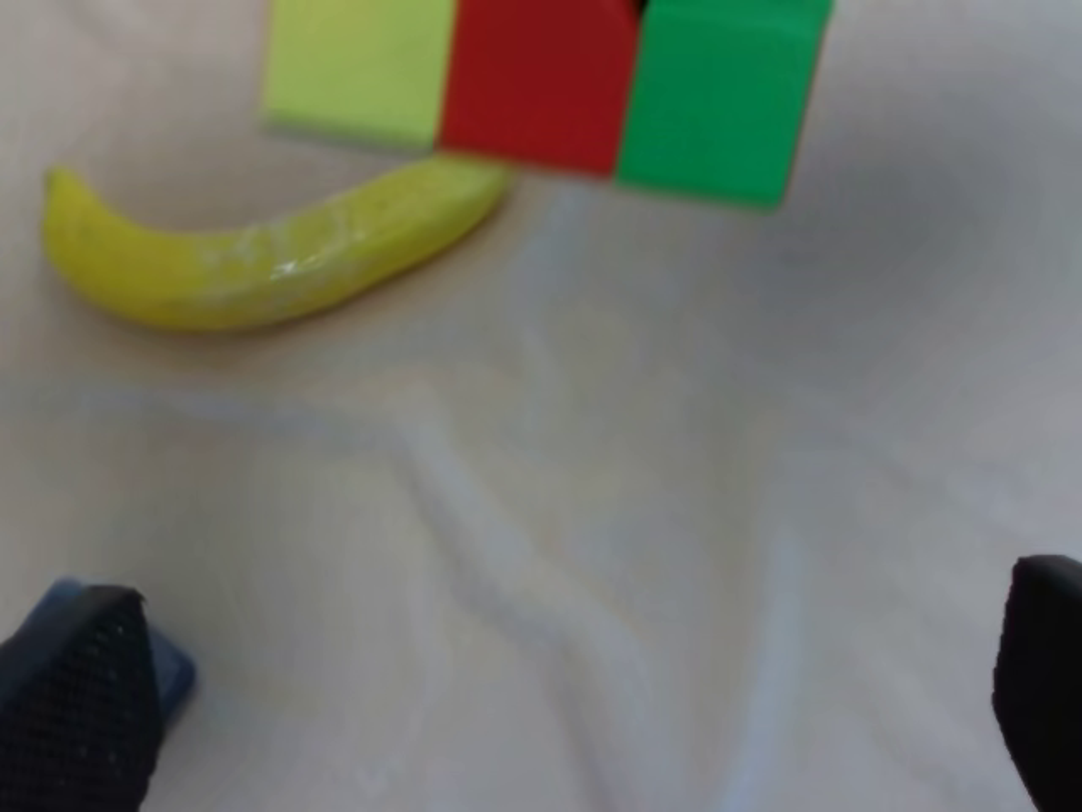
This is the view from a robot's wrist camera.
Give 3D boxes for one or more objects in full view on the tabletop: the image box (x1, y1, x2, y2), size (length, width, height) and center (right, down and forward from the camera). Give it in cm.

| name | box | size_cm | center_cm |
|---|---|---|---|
| yellow banana | [42, 157, 511, 332] | [17.7, 6.4, 3.2] | [-10.4, -6.0, 40.3] |

